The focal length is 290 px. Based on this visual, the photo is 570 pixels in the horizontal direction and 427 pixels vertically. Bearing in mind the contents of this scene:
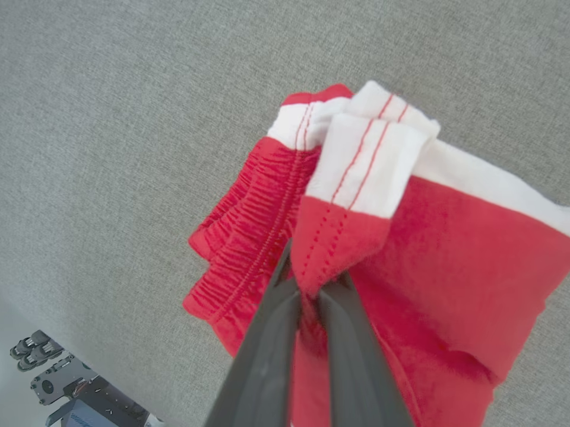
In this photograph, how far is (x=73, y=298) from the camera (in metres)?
0.213

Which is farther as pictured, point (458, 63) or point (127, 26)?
point (127, 26)

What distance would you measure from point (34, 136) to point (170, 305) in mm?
140

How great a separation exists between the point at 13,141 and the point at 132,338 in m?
0.154

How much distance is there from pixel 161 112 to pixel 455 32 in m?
0.163

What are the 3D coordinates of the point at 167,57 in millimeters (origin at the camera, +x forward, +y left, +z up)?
(169, 66, 88)

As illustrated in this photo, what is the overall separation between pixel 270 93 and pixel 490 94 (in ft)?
0.367

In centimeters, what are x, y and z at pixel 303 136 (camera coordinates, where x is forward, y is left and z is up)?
(10.4, -0.7, 2.8)

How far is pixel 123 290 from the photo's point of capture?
195mm

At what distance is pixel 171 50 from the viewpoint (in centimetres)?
16.9

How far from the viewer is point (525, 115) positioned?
0.128 m

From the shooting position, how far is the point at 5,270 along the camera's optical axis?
0.772ft

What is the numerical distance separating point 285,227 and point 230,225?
0.093 ft

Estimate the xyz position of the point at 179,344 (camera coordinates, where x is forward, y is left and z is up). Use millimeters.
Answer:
(188, 65, -82)

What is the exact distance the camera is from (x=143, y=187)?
179 mm

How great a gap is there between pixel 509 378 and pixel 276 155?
164mm

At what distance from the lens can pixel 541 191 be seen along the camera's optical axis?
5.00 inches

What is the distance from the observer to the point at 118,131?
180 millimetres

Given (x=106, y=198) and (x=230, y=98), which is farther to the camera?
(x=106, y=198)

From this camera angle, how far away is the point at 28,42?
0.642 ft

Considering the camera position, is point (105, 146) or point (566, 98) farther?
point (105, 146)
